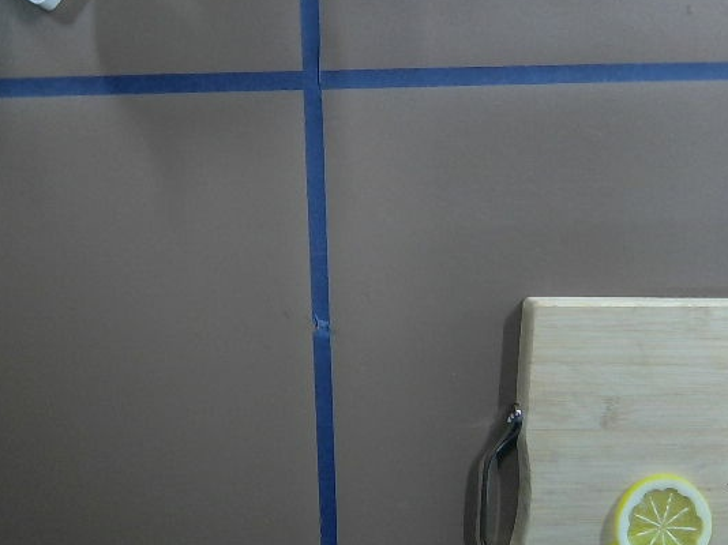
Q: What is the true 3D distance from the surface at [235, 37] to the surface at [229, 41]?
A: About 0.3 cm apart.
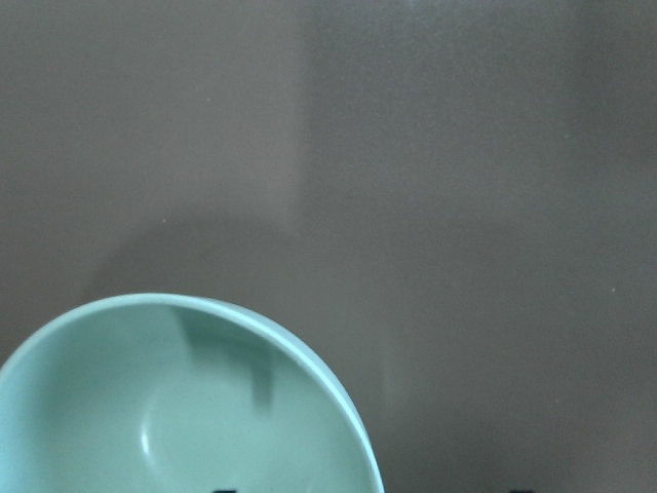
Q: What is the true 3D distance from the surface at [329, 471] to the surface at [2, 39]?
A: About 22.4 cm apart.
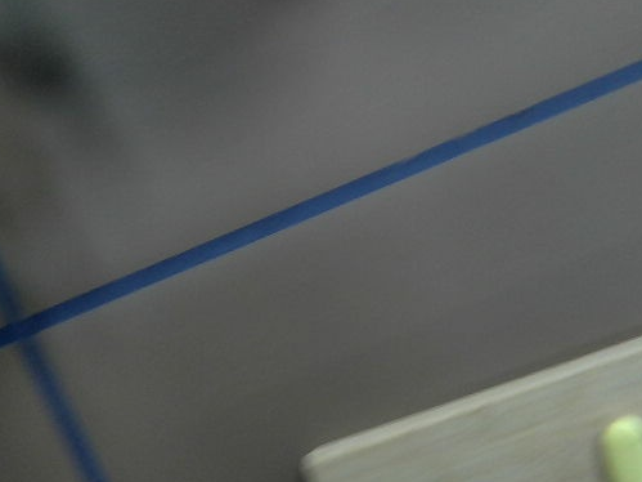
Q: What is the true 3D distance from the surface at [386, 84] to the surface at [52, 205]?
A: About 17.7 cm apart.
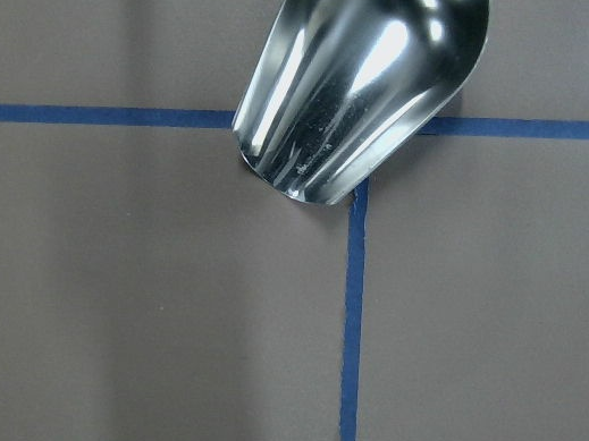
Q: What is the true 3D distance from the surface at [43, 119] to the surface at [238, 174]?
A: About 11.8 cm apart.
